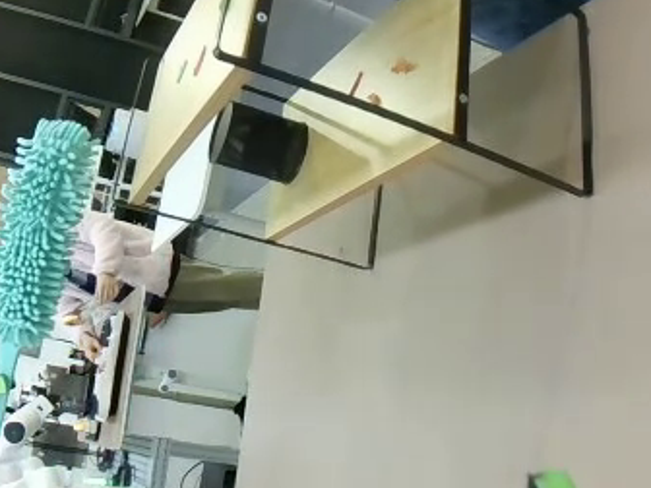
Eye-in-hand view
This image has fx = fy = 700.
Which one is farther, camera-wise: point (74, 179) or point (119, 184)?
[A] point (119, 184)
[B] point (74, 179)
A
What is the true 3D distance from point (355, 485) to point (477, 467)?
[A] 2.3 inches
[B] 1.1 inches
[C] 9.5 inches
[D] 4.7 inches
C
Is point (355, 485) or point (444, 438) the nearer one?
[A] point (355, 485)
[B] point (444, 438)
B
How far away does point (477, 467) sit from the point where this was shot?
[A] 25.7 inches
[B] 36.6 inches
A
